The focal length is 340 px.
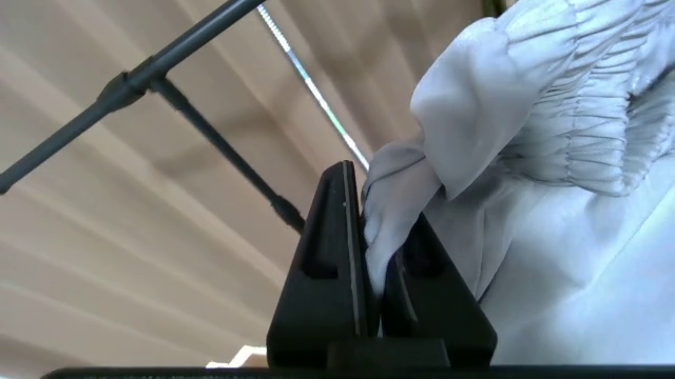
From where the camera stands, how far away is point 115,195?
0.769 m

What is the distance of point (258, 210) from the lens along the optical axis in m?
0.864

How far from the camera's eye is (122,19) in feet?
1.802

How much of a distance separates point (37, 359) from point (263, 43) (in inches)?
51.77

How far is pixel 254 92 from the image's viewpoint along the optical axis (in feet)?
2.192

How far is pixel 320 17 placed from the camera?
0.601 m

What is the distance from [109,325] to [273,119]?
914 millimetres

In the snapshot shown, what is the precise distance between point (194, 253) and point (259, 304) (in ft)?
1.116

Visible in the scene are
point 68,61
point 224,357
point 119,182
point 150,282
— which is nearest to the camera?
point 68,61

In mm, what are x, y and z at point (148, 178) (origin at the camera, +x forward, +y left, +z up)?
(754, 405, 22)

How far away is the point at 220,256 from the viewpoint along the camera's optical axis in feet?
3.161

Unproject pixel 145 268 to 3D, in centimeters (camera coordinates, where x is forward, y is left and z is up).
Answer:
(94.5, 51.7, -22.2)

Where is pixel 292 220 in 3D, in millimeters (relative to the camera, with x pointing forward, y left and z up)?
(599, 69, -55)

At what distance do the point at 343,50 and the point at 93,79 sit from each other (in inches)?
17.47

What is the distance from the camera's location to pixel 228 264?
99.4 cm

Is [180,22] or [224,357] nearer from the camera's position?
[180,22]

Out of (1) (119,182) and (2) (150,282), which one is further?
(2) (150,282)

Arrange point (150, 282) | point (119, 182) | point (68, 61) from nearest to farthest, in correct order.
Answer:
point (68, 61)
point (119, 182)
point (150, 282)

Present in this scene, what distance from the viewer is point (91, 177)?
72.8cm

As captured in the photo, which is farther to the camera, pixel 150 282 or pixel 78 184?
pixel 150 282

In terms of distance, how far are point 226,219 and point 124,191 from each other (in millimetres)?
234

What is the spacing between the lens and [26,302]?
3.126 feet

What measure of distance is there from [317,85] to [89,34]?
0.388 metres
